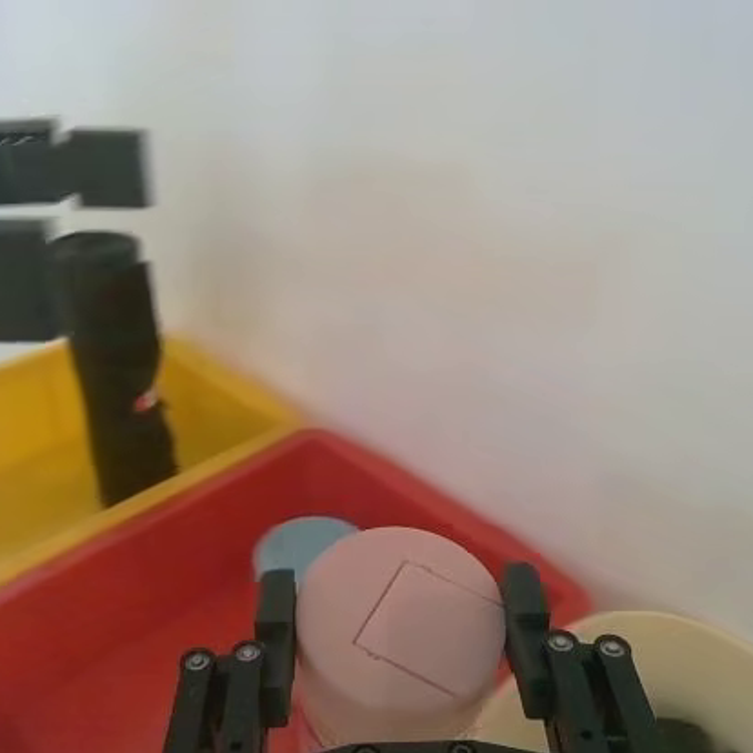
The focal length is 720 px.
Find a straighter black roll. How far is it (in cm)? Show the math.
Position in the image: (100, 273)
Opposite edges: (77, 372), (158, 357)
Span in the image = sqrt((158 - 77)**2 + (372 - 357)**2) = 82 px
Physical span ~ 3.7 cm
Depth = focal length * physical span / span in the image = 720 * 3.7 / 82 = 32.5 cm
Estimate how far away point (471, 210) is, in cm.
27.0
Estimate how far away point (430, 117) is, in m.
0.26
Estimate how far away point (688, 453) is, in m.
0.25
